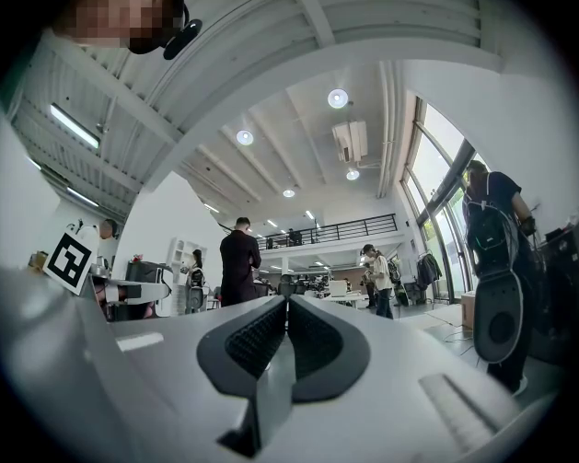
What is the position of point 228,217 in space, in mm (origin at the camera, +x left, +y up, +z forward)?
(4104, 919, 8892)

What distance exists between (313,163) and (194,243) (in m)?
5.44

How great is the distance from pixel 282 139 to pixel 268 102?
1463 mm

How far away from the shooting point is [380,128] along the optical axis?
3.51 metres

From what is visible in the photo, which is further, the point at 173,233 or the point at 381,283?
the point at 173,233

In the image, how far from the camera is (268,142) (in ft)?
15.75

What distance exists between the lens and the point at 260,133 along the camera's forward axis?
175.06 inches

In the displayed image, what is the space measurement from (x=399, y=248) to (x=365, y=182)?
3.31 metres

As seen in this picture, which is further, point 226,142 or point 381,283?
point 226,142

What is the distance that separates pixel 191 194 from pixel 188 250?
1629 millimetres

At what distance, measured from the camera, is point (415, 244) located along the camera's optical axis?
11.574 feet

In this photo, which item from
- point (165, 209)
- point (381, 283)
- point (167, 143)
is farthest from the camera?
point (165, 209)

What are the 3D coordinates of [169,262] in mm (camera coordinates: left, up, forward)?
(2772, -754, 2598)

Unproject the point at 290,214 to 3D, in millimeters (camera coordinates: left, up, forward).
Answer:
(-47, 888, 7365)

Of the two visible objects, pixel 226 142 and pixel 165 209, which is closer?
pixel 165 209

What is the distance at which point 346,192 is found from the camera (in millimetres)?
6276

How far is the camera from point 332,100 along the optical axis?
8.272 ft

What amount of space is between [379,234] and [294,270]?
4729mm

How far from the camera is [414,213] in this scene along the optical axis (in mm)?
3722

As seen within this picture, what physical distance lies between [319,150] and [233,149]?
3.51 m

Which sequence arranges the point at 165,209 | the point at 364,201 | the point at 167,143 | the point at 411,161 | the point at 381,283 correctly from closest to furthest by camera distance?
the point at 167,143 → the point at 381,283 → the point at 165,209 → the point at 411,161 → the point at 364,201

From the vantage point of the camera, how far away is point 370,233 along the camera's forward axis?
17.152ft

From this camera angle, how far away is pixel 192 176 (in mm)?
5720
